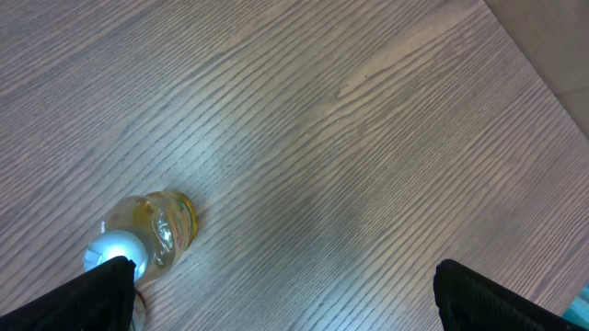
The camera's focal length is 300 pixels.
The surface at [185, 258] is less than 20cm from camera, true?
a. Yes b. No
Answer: b
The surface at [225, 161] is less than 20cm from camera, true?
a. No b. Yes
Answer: a
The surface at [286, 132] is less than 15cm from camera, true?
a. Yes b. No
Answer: b
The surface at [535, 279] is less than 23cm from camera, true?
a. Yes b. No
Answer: b
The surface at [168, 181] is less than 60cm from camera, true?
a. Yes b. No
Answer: a
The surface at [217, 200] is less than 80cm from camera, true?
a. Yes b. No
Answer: a
